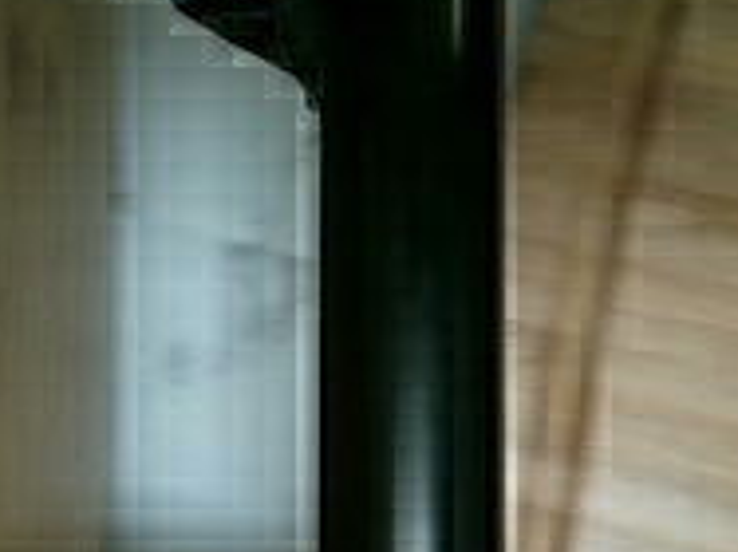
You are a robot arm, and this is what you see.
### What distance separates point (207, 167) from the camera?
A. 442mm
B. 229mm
B

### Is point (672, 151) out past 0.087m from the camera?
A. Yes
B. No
A

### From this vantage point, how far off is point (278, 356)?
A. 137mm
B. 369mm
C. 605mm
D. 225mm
D

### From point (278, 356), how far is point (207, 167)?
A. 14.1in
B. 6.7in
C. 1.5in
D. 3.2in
C

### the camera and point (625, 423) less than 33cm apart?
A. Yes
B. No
A

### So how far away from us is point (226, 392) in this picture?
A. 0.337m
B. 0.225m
B

